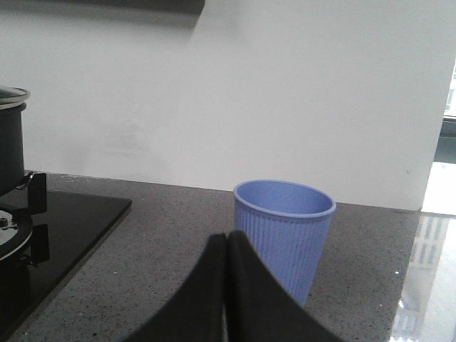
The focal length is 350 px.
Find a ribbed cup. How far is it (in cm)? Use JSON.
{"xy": [284, 236], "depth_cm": 25.6}
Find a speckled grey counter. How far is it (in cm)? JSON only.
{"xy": [164, 249], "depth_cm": 40.0}
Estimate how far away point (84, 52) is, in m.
0.560
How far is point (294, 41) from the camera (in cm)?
53.8
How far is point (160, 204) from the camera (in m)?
0.523
